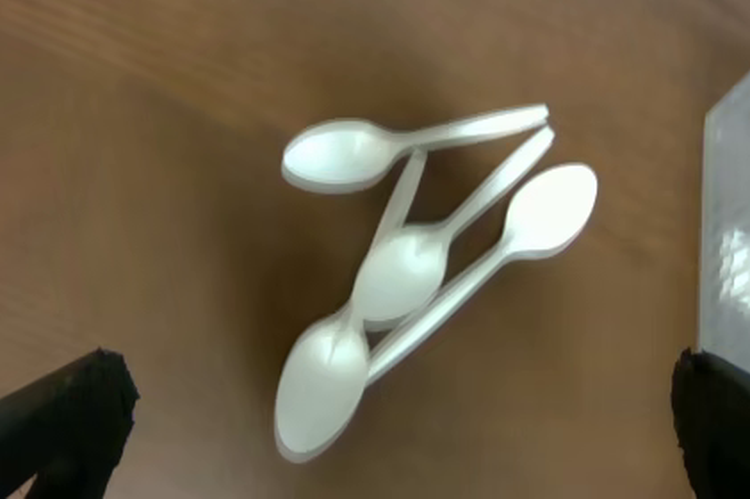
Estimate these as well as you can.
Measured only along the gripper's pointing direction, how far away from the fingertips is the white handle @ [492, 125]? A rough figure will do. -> 10 inches
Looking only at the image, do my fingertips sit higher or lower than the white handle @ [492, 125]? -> lower
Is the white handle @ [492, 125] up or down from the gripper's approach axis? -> down
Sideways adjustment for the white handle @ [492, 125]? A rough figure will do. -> right by 2 inches
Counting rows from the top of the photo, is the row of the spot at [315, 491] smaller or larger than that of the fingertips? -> larger
